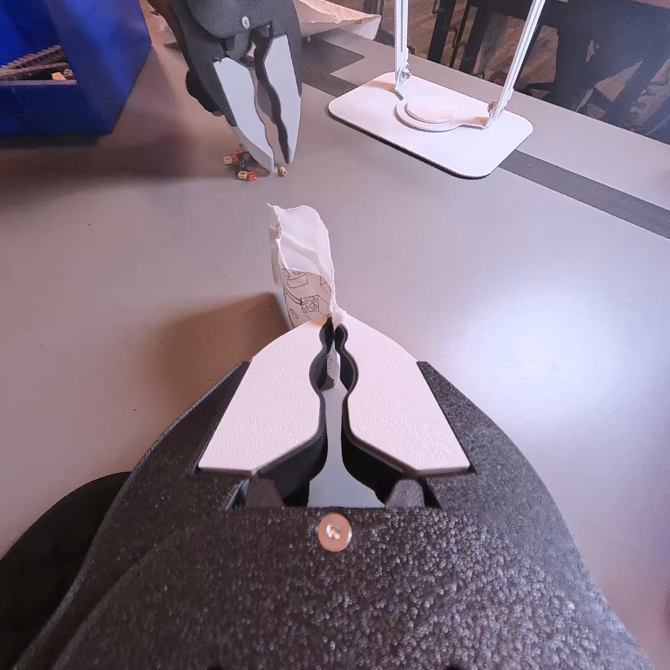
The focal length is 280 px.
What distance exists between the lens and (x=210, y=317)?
0.697ft

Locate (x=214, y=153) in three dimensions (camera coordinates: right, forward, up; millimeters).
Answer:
(-135, 315, 204)

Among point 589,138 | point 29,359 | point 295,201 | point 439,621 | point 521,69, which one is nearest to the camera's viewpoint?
point 439,621

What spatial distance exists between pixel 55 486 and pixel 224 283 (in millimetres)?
160

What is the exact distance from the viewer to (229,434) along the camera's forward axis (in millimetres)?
71

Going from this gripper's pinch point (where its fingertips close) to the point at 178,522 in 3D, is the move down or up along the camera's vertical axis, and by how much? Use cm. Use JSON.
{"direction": "down", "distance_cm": 4.4}

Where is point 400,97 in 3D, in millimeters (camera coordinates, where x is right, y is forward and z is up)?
(89, 380, 321)

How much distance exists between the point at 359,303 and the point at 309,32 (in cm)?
53.0

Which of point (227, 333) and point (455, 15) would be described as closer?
point (227, 333)

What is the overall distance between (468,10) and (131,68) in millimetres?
2446

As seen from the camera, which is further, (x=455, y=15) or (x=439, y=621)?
(x=455, y=15)

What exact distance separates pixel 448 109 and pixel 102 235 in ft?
1.347

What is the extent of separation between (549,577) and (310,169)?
0.344 metres

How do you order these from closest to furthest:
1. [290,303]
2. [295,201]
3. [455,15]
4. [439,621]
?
1. [439,621]
2. [290,303]
3. [295,201]
4. [455,15]

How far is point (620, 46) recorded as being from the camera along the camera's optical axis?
1197mm

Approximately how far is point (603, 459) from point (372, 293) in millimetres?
181

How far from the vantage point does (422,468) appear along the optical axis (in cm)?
6.4

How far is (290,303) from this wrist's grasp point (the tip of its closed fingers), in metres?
0.027

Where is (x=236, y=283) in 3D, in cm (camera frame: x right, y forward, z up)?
(-8.0, 22.9, 4.2)

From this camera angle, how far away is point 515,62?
27.9 centimetres

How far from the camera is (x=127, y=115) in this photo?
1.137ft

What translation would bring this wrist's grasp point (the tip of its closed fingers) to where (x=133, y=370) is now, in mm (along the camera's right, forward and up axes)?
(-136, 46, -33)

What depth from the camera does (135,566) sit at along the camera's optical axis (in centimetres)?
4.5

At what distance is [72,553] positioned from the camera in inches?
5.04

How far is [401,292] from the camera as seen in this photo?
0.750 ft

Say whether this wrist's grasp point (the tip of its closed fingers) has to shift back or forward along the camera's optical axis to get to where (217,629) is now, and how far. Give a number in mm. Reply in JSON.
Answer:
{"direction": "back", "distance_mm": 105}

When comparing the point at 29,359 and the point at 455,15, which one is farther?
the point at 455,15
